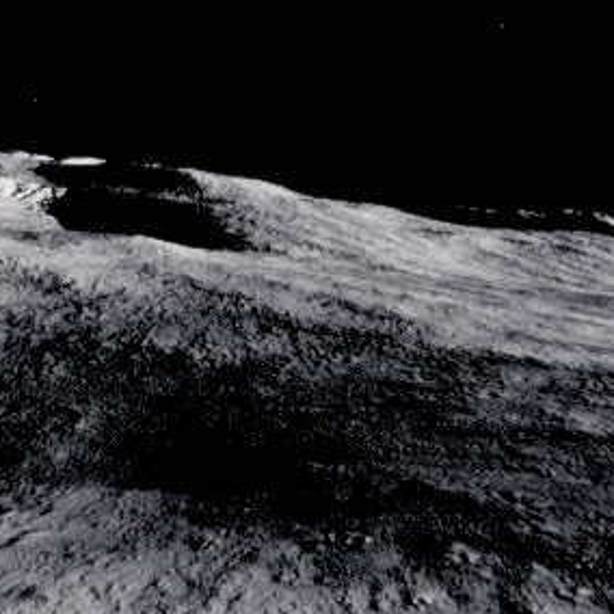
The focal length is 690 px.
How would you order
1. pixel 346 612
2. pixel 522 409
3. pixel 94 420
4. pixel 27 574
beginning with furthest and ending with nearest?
pixel 94 420
pixel 522 409
pixel 27 574
pixel 346 612

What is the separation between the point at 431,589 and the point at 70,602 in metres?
11.3

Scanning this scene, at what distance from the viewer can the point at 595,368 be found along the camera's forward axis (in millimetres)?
63752

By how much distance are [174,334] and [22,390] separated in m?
20.8

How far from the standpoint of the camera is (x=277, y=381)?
60.6 m

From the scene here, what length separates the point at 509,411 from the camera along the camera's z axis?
46.1 metres

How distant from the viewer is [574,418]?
4341cm

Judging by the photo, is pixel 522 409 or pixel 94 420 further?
pixel 94 420

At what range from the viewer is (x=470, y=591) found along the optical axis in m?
20.2

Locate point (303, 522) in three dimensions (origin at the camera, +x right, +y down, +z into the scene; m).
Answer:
(0.01, 9.27, 29.10)

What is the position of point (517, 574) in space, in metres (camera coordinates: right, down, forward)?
(6.94, 8.85, 21.14)

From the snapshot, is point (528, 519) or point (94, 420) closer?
point (528, 519)

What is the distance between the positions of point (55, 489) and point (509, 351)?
165 feet

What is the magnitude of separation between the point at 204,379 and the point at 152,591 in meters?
40.1

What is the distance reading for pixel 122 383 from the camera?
6246cm

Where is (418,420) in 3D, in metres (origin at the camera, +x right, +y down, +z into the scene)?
(7.65, 7.80, 45.36)

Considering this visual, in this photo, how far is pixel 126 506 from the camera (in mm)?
35042

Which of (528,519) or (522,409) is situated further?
(522,409)

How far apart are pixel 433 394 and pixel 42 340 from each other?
42536 millimetres

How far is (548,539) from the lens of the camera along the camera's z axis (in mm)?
24038

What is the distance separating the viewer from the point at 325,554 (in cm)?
2484

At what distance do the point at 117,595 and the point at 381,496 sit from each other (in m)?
12.8

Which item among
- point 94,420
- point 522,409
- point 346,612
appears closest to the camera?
point 346,612
